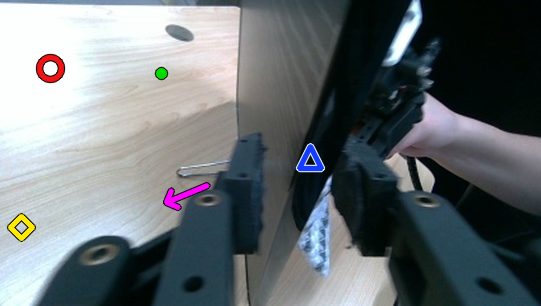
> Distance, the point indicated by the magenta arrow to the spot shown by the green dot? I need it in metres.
0.211 metres.
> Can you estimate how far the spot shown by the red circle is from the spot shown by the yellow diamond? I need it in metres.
0.200 metres.
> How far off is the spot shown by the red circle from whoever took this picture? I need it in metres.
0.320 metres.
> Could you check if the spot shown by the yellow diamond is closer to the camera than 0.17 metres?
No.
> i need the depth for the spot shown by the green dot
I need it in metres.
0.399 metres.
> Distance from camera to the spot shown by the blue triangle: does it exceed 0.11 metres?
No.
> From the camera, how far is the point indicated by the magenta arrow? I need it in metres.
0.278 metres.
